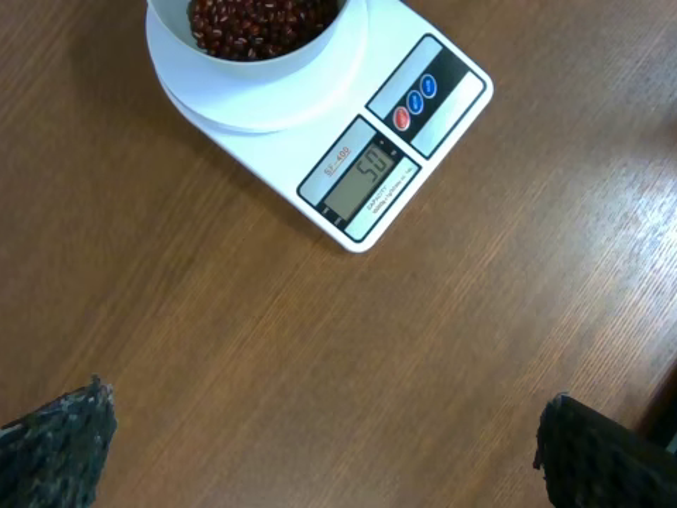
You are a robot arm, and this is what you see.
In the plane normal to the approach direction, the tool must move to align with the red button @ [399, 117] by 0.044 m right and 0.020 m up.
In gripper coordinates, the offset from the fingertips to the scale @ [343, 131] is 0.006 m right, 0.012 m up and 0.238 m forward.
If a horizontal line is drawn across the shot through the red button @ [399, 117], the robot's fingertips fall below it.
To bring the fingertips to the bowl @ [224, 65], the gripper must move 0.058 m left, 0.056 m up and 0.192 m forward.
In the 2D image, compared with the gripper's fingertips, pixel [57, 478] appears lower.
